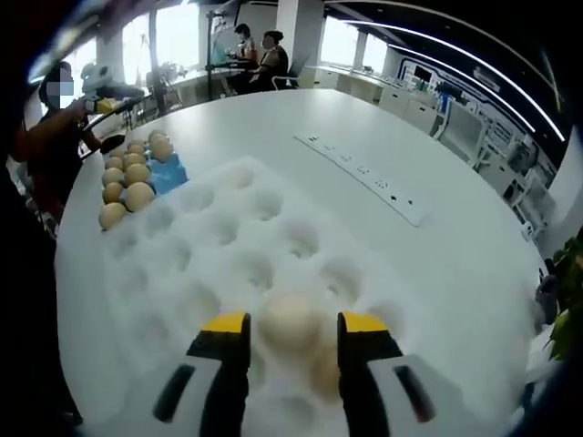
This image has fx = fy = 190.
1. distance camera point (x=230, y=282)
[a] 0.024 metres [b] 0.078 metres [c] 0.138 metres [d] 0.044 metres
[c] 0.138 metres
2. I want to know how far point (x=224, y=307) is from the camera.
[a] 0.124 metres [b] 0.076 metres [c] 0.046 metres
[a] 0.124 metres
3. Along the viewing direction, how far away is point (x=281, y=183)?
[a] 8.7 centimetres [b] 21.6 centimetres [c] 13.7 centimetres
[b] 21.6 centimetres
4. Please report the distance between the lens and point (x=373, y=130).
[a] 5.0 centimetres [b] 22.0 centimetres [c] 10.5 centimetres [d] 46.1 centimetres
[d] 46.1 centimetres
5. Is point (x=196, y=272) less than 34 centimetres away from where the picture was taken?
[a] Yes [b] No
[a] Yes
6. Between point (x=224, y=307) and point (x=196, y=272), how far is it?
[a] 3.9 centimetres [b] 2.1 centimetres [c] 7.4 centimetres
[a] 3.9 centimetres
